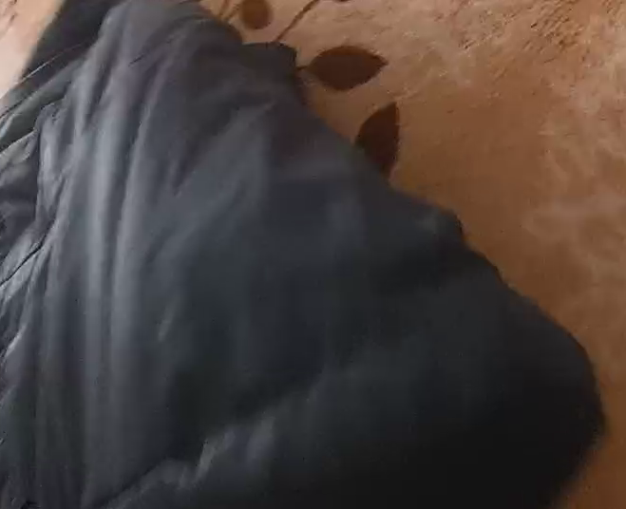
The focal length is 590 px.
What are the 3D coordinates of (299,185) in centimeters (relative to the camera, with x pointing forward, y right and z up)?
(11.3, -0.2, 1.3)

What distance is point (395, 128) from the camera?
0.533 ft

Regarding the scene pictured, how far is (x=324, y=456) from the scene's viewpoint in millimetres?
89

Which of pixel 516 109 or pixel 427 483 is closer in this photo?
pixel 427 483

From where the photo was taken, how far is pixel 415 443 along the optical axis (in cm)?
8.7

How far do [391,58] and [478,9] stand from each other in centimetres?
3.1

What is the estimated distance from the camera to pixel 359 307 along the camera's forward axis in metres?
0.098

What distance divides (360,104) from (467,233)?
0.056 m

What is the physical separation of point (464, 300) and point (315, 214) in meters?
0.031

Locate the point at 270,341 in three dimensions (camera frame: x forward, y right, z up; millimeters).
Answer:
(100, -7, -15)

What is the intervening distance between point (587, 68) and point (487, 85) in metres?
0.028

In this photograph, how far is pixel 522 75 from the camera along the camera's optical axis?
139mm

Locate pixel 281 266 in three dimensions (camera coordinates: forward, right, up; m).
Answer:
(0.104, -0.006, -0.002)

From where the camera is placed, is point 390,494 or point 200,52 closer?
point 390,494

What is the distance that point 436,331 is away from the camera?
9.3 cm

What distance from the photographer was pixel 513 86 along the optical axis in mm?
140

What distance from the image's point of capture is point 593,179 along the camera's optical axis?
0.396 feet

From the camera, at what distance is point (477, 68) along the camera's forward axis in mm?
148

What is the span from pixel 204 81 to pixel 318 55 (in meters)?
0.061

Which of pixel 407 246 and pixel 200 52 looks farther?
pixel 200 52
